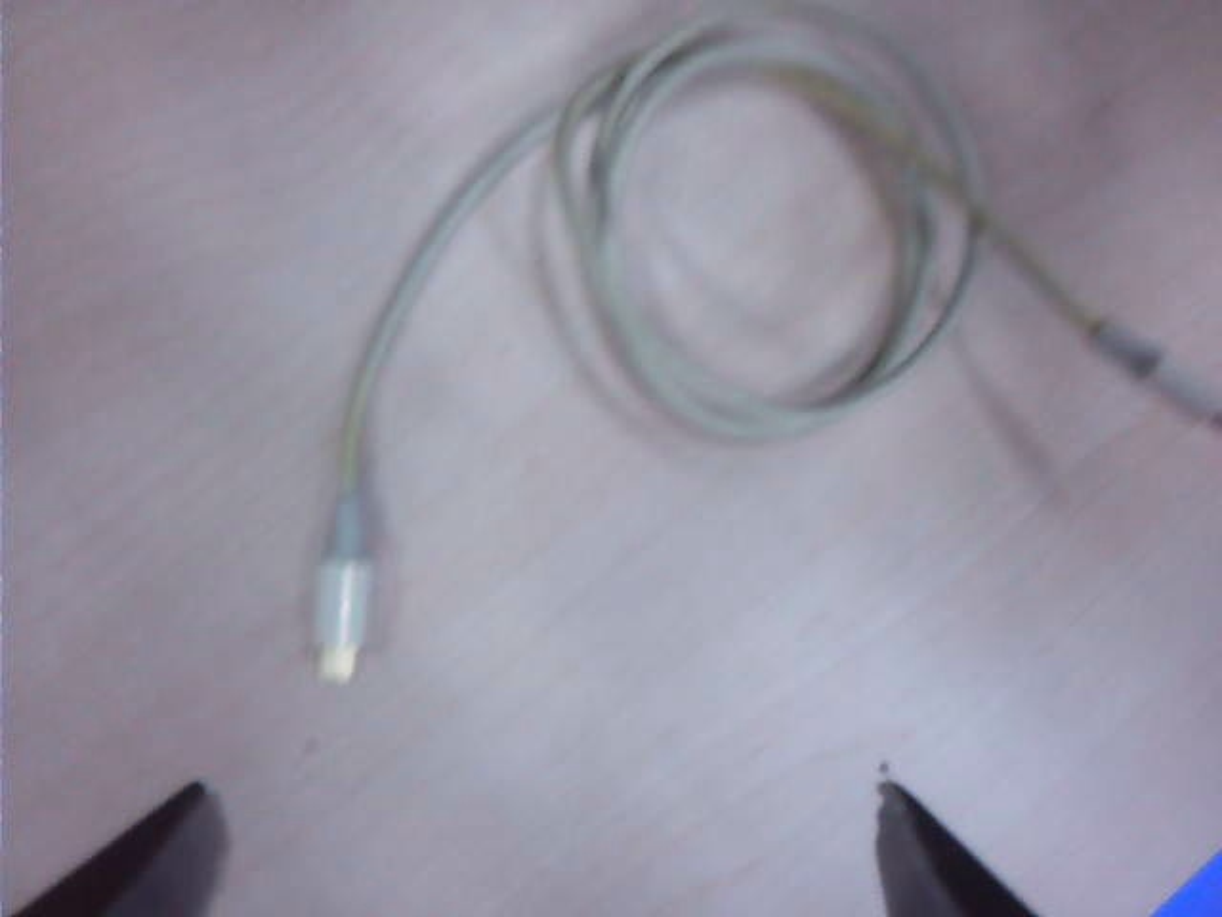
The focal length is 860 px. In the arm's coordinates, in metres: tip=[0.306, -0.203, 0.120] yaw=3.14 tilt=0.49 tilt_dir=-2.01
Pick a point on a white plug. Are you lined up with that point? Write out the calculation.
White plug: at (346, 612)
Going straight down, the gripper lands at: (488, 611)
Error right in the picture ≈ -0.028 m
Error up in the picture ≈ 0.002 m
Picture right, in the arm's axes = (cos(yaw), sin(yaw)) = (cos(3.14), sin(3.14)) = (-1.000, 0.002)
Picture up, in the arm's axes = (-sin(yaw), cos(yaw)) = (-0.002, -1.000)
Move = error right * picture right + error up * picture up = -0.028 * (-1.000, 0.002) + 0.002 * (-0.002, -1.000) = (0.028, -0.002) m
Target = tip + move = (0.306, -0.203) + (0.028, -0.002) = (0.334, -0.205) m
Distance to move = sqrt(0.028^2 + (-0.002)^2) = 0.028 m
Lined up (within 0.02 m)? 0.028 >= 0.02, so no
